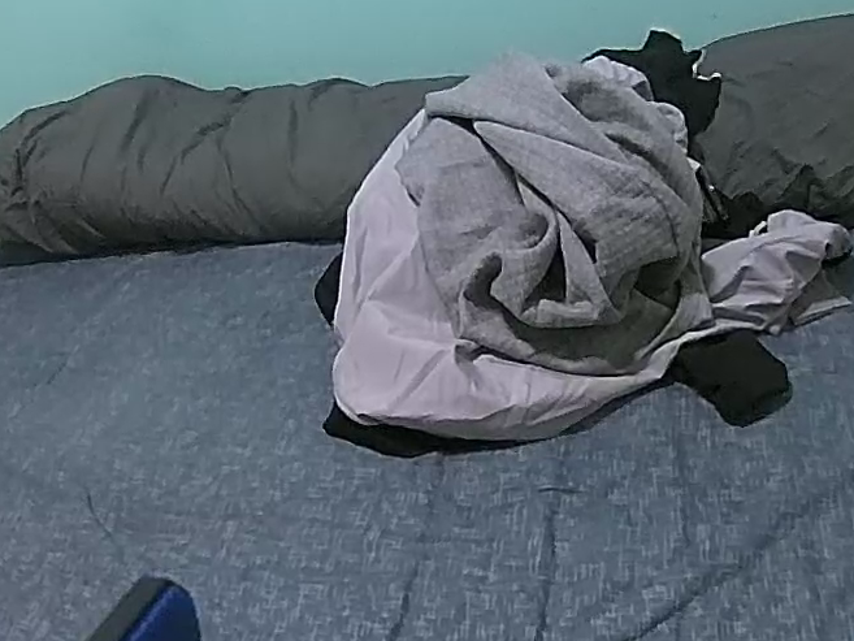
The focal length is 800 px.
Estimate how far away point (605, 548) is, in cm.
62.2
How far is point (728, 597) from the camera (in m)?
0.569
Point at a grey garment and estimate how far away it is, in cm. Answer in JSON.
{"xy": [553, 190], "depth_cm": 73.4}
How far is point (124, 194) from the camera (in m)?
1.102
